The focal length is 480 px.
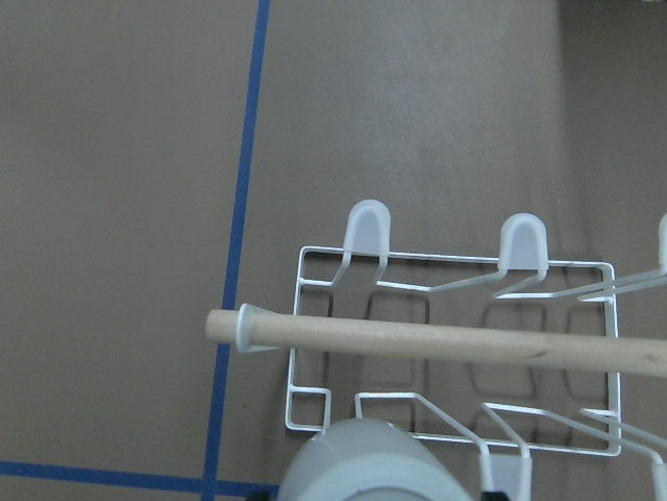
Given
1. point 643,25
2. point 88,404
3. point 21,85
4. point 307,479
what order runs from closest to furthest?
1. point 307,479
2. point 88,404
3. point 643,25
4. point 21,85

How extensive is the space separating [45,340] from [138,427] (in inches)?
4.01

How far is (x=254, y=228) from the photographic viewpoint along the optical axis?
38.3 centimetres

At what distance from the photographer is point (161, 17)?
427 mm

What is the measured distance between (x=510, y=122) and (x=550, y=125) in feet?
0.104

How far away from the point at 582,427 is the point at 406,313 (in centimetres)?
13.3

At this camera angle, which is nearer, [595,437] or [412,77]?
[595,437]

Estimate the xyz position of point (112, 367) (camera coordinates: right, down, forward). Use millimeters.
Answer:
(-170, 91, 368)

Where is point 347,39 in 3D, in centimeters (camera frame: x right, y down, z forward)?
(1.1, -17.9, 41.1)

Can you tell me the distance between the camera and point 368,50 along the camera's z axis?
0.408 m

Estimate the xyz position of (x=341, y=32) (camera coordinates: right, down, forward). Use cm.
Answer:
(0.6, -18.5, 41.3)

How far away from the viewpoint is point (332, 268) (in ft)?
1.216

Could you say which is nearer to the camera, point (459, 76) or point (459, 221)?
point (459, 221)

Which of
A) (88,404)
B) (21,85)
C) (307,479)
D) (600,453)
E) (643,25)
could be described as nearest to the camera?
(307,479)

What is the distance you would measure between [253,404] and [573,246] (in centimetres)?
26.7

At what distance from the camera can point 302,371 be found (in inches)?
14.05

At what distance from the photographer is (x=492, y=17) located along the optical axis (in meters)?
0.407

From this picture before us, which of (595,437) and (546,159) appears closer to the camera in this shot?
(595,437)

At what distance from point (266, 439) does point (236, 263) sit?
0.437 feet

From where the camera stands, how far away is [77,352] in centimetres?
37.2

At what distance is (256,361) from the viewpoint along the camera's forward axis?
36.2 centimetres

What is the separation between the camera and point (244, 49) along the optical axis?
1.363 ft

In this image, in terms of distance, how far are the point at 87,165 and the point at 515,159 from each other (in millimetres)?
351
